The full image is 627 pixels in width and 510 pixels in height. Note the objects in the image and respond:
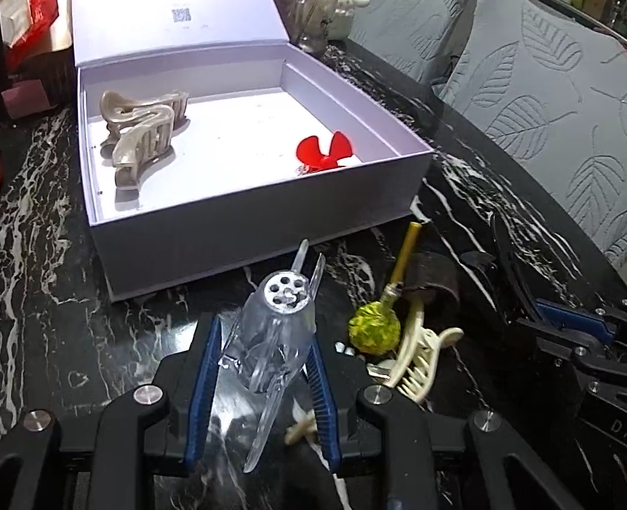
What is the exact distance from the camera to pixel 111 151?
0.259m

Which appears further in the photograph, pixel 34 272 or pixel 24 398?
pixel 34 272

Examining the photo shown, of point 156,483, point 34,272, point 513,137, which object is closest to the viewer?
point 156,483

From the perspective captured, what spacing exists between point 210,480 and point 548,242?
0.332m

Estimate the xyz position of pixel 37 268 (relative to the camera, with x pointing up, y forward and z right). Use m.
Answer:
(-0.012, 0.184, -0.170)

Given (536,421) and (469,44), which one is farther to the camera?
(469,44)

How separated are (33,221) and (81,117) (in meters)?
0.082

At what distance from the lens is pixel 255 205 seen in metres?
0.190

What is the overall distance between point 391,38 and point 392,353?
2.547ft

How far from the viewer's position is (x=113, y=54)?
266 mm

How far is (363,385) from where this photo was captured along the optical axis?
8.9 cm

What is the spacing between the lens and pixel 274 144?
0.308 metres

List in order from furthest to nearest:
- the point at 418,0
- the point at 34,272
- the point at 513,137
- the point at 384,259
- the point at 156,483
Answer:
the point at 418,0 > the point at 513,137 > the point at 384,259 > the point at 34,272 > the point at 156,483

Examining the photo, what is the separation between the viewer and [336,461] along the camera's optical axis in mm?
70

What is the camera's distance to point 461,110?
21.14 inches

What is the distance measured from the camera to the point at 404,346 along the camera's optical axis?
0.186m

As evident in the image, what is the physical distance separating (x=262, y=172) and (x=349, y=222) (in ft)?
0.272

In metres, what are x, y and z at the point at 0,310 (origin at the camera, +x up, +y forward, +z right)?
(-0.037, 0.159, -0.181)

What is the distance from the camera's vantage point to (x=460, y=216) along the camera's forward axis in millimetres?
297

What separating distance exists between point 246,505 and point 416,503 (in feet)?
0.378

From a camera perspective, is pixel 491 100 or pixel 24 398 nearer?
pixel 24 398

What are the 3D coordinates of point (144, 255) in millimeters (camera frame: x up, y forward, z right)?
(-1, 173, -85)

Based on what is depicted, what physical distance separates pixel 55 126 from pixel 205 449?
1.067 ft
